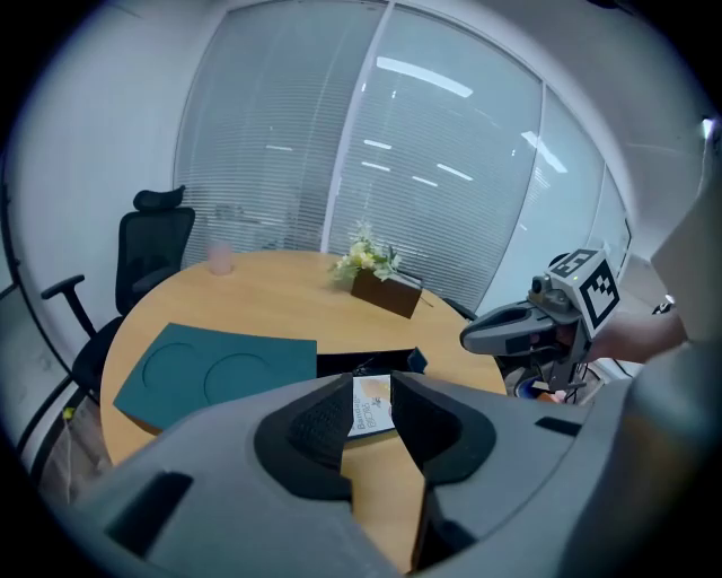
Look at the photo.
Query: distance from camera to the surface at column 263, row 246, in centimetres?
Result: 86.1 cm
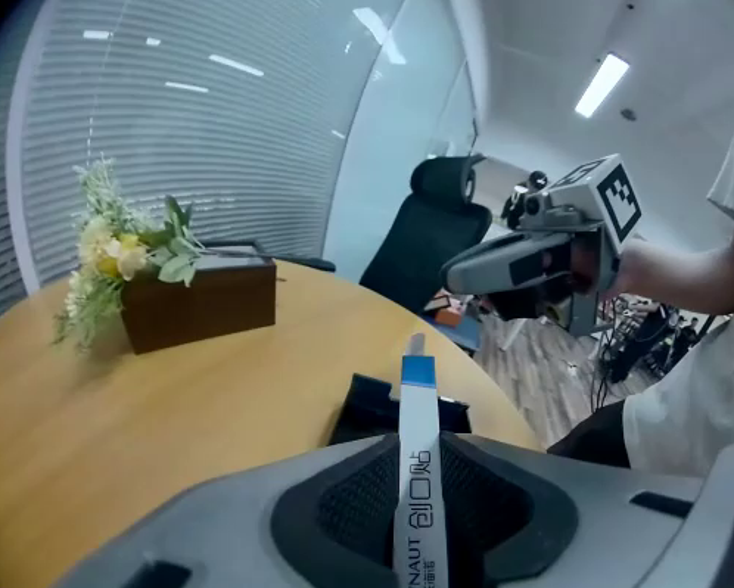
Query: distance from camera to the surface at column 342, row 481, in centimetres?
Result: 6.0 cm
